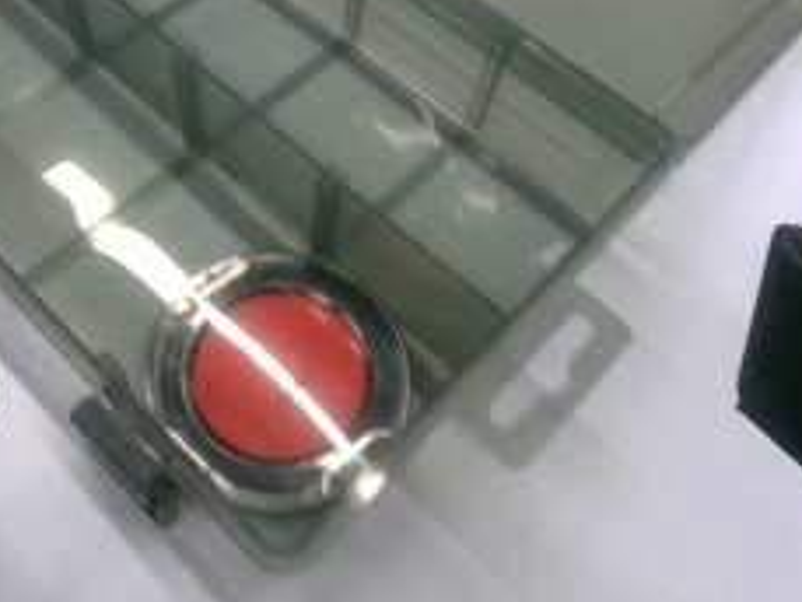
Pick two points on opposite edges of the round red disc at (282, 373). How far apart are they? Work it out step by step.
Physical span ~ 4.1 cm
Edges: (218, 438), (339, 317)
Span in the image = sqrt((339 - 218)**2 + (438 - 317)**2) = 171 px
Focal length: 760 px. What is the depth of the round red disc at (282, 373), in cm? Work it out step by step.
Depth = focal length * physical span / span in the image = 760 * 4.1 / 171 = 18.2 cm
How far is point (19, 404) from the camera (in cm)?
18.0
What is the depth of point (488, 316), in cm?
15.6
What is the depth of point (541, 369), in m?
0.154
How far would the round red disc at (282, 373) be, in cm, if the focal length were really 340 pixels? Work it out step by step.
Depth = focal length * physical span / span in the image = 340 * 4.1 / 171 = 8.2 cm
